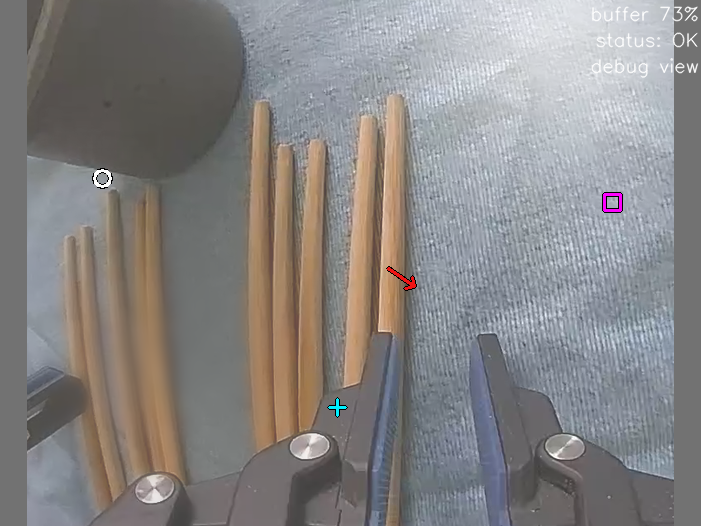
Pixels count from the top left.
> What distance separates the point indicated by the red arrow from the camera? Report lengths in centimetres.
13.8
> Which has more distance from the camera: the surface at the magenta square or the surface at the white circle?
surface at the white circle
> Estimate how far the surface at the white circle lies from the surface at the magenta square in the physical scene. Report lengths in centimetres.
20.1
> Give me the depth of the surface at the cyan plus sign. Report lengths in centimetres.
9.7
